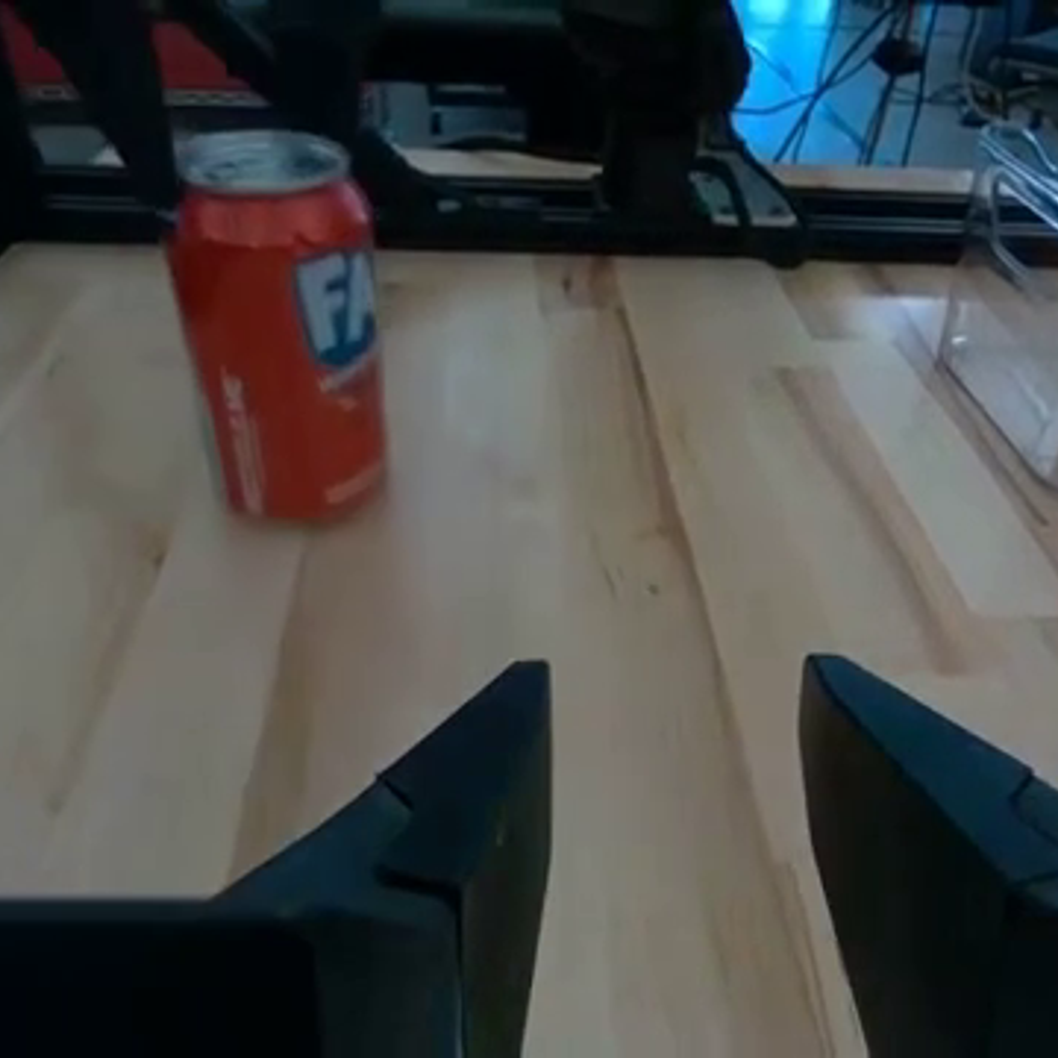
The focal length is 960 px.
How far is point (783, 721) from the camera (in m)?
0.290
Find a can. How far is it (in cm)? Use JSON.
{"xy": [271, 245], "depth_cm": 28.0}
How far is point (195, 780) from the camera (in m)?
0.262
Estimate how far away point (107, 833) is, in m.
0.248
